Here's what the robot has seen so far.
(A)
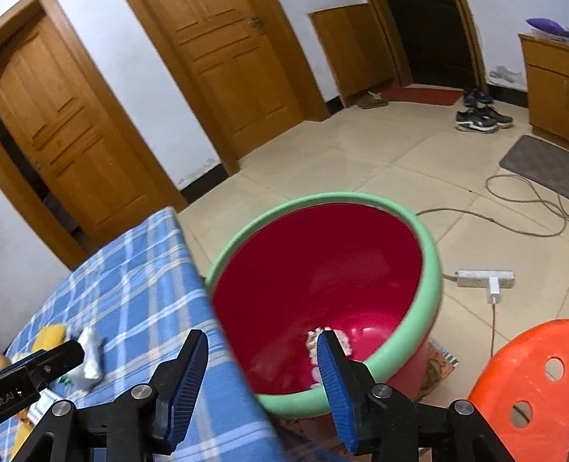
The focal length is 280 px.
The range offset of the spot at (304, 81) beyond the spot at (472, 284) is 136.0 cm.
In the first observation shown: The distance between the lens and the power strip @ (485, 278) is 64.6 cm.
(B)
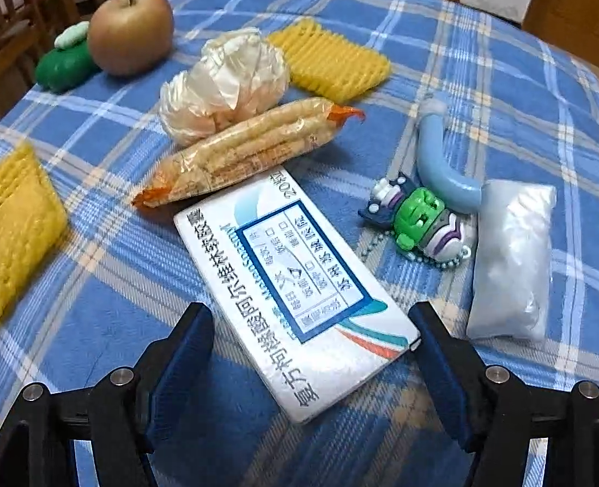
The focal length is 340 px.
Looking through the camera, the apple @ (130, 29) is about 17.0 cm away.
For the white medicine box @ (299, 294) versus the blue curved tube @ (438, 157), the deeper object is the blue curved tube.
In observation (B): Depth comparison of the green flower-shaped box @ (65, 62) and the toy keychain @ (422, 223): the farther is the green flower-shaped box.
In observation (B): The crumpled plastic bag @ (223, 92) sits 13.1 cm from the camera.
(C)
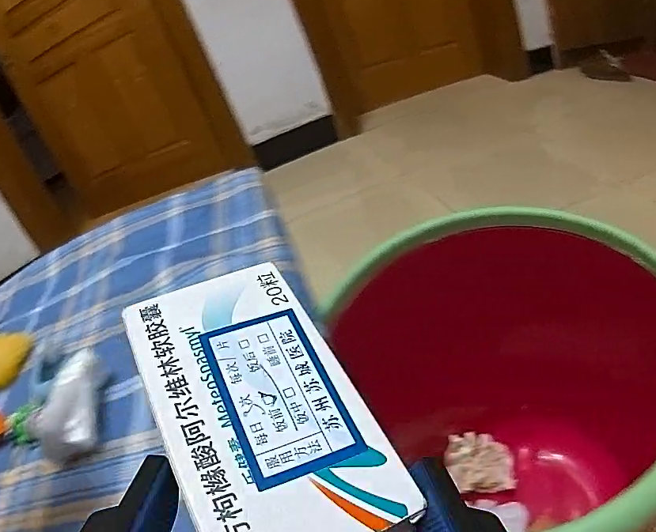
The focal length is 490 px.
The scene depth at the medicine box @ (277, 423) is 10.9 cm.
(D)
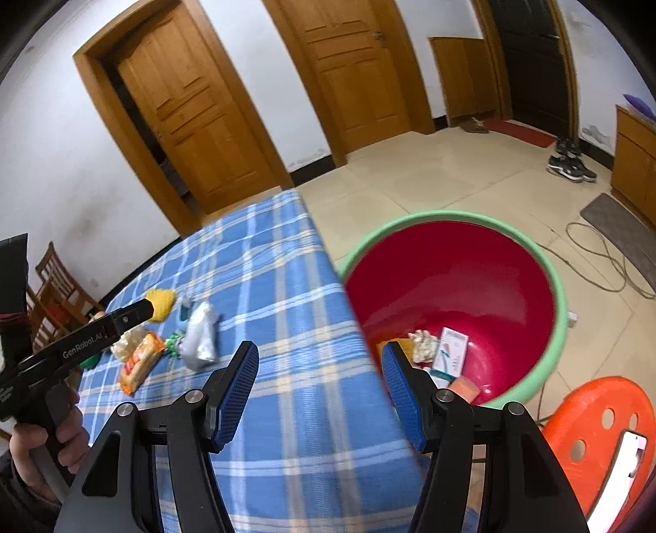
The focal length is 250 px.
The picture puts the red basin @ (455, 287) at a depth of 33.8 cm.
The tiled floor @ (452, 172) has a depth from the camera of 128.3 cm.
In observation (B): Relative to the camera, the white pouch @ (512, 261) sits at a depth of 10.3 cm.
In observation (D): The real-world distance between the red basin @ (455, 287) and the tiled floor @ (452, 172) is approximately 128.9 cm.
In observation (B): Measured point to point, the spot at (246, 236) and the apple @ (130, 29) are 17.4 cm apart.
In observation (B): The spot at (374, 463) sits 9.7 cm from the camera.
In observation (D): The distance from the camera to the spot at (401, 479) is 11.2 cm.
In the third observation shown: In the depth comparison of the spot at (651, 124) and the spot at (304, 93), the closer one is the spot at (651, 124).
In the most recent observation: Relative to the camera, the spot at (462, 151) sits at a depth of 143.0 cm.
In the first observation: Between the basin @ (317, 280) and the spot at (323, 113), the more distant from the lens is the spot at (323, 113).
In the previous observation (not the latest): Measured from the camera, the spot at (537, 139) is 155.3 cm away.
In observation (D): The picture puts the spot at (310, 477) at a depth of 13.1 cm.
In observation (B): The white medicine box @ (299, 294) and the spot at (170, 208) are 7.9 cm apart.
